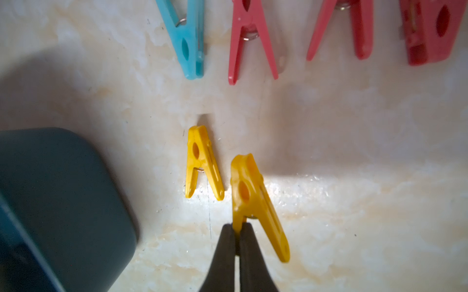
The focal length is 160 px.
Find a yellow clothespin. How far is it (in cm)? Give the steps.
Location: (253, 199)
Opposite edges: (232, 220), (272, 204)
Size in the image = sqrt((272 - 232)^2 + (220 - 204)^2) = 43 px
True size: about 2.2 cm
Depth = focal length * true size / size in the image = 160 * 2.2 / 43 = 8.2 cm
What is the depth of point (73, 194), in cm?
12.1
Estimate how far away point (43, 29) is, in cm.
13.3
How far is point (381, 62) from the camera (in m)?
0.091
